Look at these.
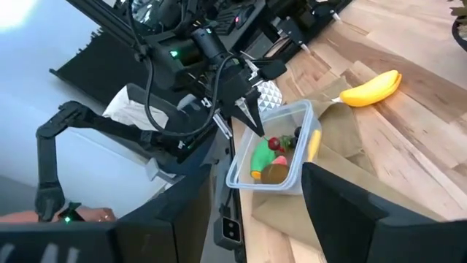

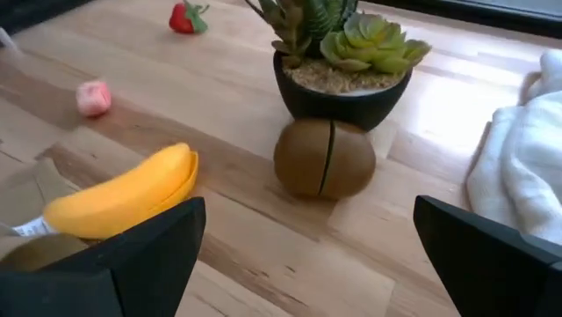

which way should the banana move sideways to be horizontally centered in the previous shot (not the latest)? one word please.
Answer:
left
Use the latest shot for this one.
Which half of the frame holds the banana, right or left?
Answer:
left
